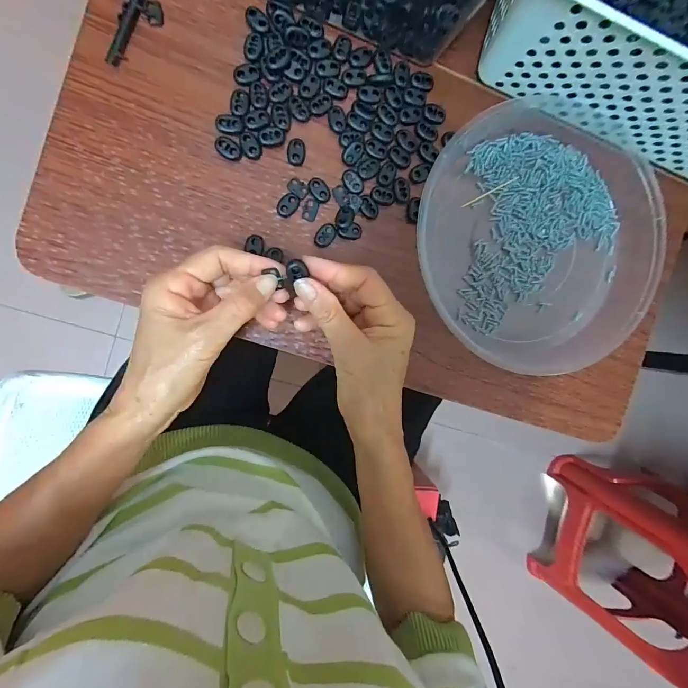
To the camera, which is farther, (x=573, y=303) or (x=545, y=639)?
(x=545, y=639)

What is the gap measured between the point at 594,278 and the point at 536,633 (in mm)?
2071

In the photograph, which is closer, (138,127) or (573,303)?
(138,127)

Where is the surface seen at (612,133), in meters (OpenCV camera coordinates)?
(0.247, -0.194, 0.335)

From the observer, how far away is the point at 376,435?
0.847 feet

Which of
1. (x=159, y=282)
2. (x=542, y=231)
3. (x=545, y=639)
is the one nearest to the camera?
(x=159, y=282)

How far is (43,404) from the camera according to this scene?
1.464ft

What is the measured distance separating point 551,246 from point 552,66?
0.145 metres

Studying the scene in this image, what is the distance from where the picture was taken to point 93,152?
293 millimetres

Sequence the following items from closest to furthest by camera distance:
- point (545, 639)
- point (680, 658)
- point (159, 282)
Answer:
point (159, 282) → point (680, 658) → point (545, 639)

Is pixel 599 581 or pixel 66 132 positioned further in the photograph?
pixel 599 581

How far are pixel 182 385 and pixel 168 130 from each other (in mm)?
215

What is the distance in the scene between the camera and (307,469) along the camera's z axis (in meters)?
0.384

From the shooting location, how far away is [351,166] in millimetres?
318

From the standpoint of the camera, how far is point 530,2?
24.8 centimetres

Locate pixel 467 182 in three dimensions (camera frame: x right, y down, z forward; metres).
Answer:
(0.114, -0.150, 0.338)

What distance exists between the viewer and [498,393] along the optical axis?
368mm

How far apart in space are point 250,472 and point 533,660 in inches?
86.58

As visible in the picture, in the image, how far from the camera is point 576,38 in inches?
10.13

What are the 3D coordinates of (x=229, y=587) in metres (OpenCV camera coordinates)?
(-0.069, 0.146, 0.219)

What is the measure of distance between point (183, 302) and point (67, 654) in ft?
0.567

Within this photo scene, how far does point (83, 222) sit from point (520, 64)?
0.377m

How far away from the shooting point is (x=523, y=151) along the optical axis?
0.343 m
